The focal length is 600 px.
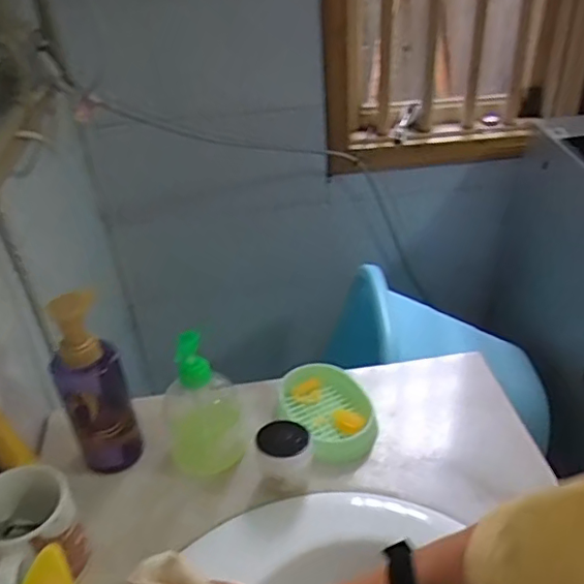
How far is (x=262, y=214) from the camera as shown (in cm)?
130.2

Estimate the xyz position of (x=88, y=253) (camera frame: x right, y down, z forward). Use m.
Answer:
(-0.431, -0.080, 1.292)

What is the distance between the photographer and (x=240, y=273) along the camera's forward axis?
4.571 ft

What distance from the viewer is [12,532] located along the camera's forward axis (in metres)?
0.52

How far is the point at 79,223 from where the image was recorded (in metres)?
1.25

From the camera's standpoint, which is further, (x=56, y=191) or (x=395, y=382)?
(x=56, y=191)

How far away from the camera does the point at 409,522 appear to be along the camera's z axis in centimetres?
59.1

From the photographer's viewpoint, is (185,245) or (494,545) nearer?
(494,545)

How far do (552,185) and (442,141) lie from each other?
26.5cm

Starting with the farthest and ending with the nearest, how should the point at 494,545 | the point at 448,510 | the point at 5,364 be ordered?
the point at 5,364 → the point at 448,510 → the point at 494,545

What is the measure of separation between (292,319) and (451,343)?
43.0 cm

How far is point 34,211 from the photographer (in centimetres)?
120.5

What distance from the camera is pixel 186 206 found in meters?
1.27

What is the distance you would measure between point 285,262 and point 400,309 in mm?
328

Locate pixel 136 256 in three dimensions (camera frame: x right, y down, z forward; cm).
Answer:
(-33.8, -7.6, 132.4)

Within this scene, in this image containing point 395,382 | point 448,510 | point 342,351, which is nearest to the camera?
point 448,510

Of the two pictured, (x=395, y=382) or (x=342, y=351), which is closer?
(x=395, y=382)

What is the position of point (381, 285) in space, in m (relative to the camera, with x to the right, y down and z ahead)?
(0.176, -0.012, 1.160)

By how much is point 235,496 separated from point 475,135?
3.299 ft

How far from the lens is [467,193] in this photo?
4.347ft

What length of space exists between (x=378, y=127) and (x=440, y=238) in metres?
0.29

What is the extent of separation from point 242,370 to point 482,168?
742 mm

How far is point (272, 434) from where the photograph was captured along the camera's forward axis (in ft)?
2.02
